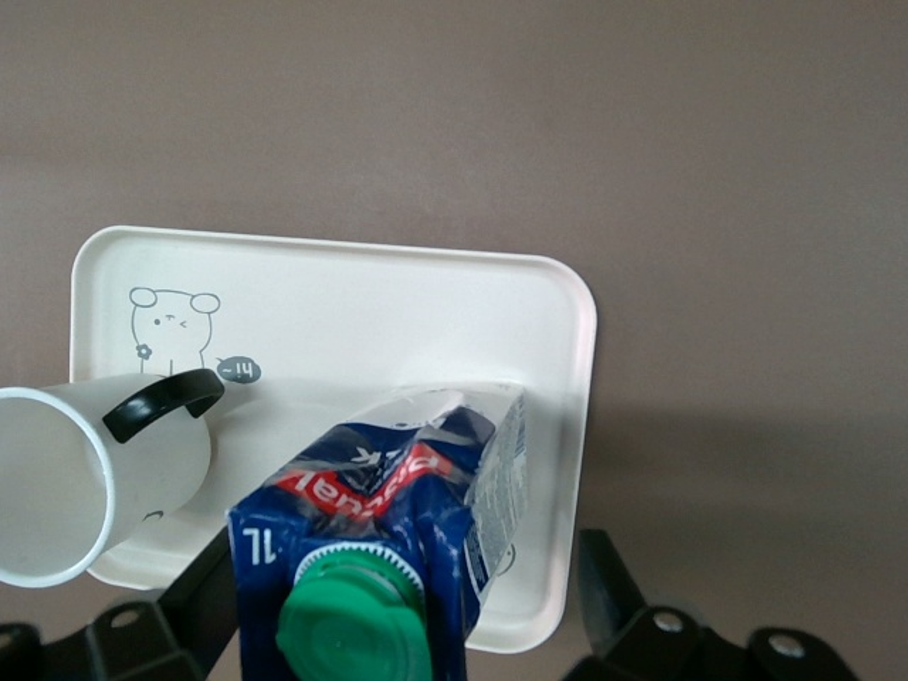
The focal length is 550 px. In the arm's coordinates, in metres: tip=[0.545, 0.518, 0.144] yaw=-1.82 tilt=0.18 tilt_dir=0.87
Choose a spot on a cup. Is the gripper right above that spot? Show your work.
Cup: at (61, 488)
Spot straight below the gripper: (421, 542)
Gap right in the picture: about -0.225 m
Gap up in the picture: about -0.022 m (measured in the arm's xy plane; from this camera angle, the point appears above the landing spot)
Picture right, in the arm's axes = (cos(yaw), sin(yaw)) = (cos(-1.82), sin(-1.82)) = (-0.247, -0.969)
Picture up, in the arm's axes = (-sin(yaw), cos(yaw)) = (0.969, -0.247)
Move = gap right * picture right + gap up * picture up = -0.225 * (-0.247, -0.969) + (-0.022) * (0.969, -0.247) = (0.034, 0.223) m
New position = tip + move = (0.545, 0.518) + (0.034, 0.223) = (0.579, 0.741) m
Distance to move = sqrt(0.034^2 + 0.223^2) = 0.226 m
Lined up (within 0.02 m)? 0.226 >= 0.02, so no
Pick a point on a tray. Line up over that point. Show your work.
Tray: at (309, 329)
Spot straight below the gripper: (421, 542)
Gap right in the picture: about -0.098 m
Gap up in the picture: about 0.063 m
Picture right, in the arm's axes = (cos(yaw), sin(yaw)) = (cos(-1.82), sin(-1.82)) = (-0.247, -0.969)
Picture up, in the arm's axes = (-sin(yaw), cos(yaw)) = (0.969, -0.247)
Move = gap right * picture right + gap up * picture up = -0.098 * (-0.247, -0.969) + 0.063 * (0.969, -0.247) = (0.085, 0.079) m
New position = tip + move = (0.545, 0.518) + (0.085, 0.079) = (0.630, 0.597) m
Distance to move = sqrt(0.085^2 + 0.079^2) = 0.116 m
Already lined up (within 0.02 m)? 0.116 >= 0.02, so no
